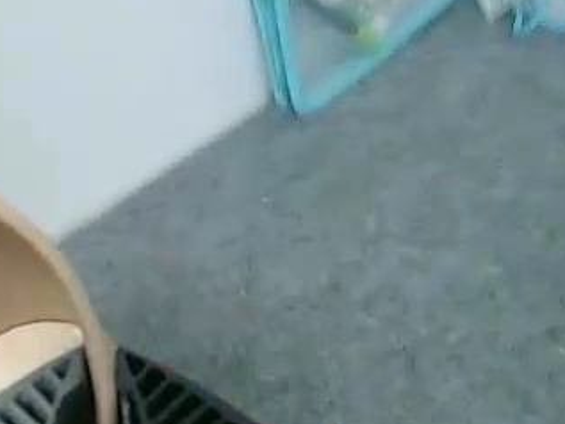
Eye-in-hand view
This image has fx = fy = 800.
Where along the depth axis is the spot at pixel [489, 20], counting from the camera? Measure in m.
0.635 meters

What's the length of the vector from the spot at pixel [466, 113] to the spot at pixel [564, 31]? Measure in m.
0.124 meters

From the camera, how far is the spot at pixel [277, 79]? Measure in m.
0.561 meters

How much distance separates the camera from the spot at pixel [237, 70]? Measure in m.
0.552 meters

